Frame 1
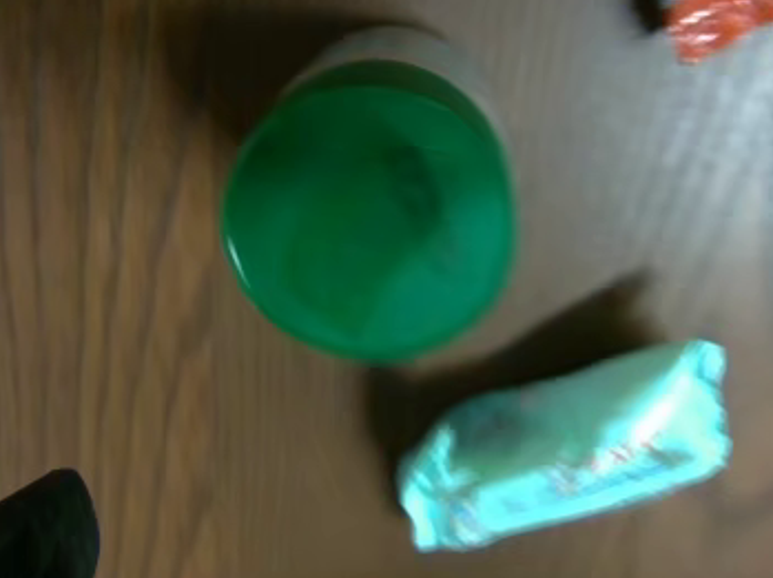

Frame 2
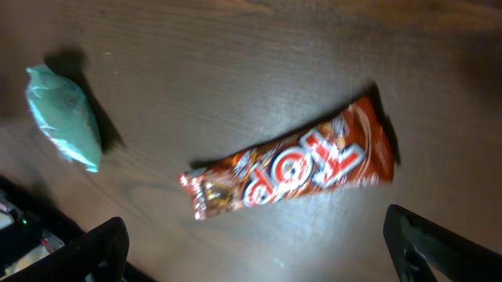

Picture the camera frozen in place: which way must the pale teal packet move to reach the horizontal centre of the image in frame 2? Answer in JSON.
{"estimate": "right"}
